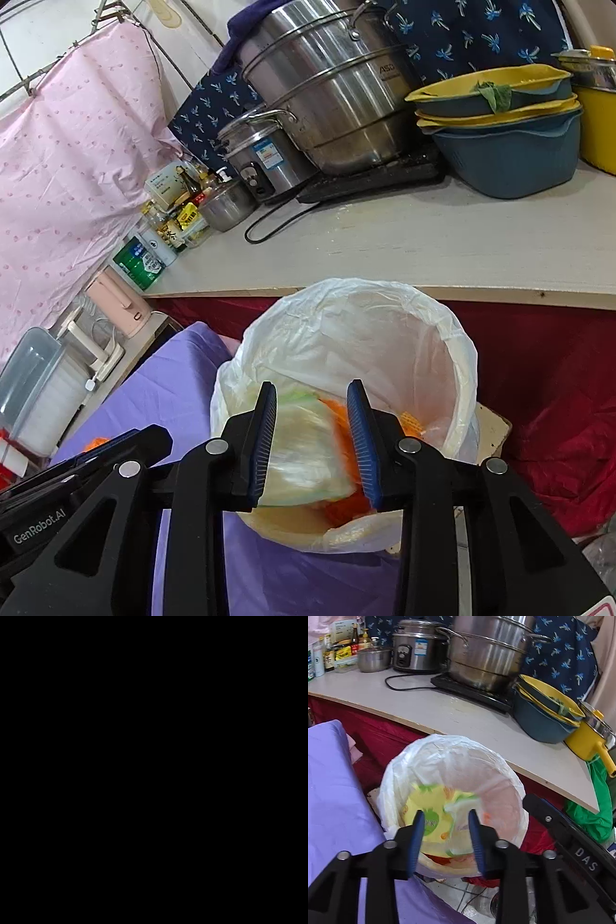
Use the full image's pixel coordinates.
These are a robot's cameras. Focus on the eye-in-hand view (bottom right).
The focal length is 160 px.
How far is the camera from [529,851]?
0.591 meters

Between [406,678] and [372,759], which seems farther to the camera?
[372,759]

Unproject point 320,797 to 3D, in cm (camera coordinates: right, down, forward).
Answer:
(-25.7, 5.1, 20.8)

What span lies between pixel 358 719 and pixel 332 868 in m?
0.590

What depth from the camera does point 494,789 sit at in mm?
356

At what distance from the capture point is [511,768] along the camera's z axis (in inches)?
13.56

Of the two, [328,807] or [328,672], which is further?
[328,672]

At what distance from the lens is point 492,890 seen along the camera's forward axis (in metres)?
0.766

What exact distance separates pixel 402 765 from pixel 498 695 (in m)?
0.400

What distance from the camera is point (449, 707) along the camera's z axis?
44.0 centimetres

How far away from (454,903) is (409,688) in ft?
3.472

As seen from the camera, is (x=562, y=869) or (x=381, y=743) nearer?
(x=562, y=869)

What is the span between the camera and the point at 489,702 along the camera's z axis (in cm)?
47.0

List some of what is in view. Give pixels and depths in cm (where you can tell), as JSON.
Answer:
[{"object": "white plastic bag", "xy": [445, 751], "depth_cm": 33.1}, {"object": "counter", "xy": [445, 711], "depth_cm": 41.6}, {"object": "yellow pot", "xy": [595, 737]}, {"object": "large steel steamer pot", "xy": [487, 646], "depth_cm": 35.4}, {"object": "yellow-green apple-print bag", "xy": [435, 814]}, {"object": "rice cooker", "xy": [416, 648], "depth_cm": 50.1}]

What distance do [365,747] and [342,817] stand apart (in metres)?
0.509

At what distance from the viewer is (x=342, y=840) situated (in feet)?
0.593

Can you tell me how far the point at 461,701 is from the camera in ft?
1.592

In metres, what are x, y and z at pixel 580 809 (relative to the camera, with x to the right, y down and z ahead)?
(0.415, 0.133, 0.439)
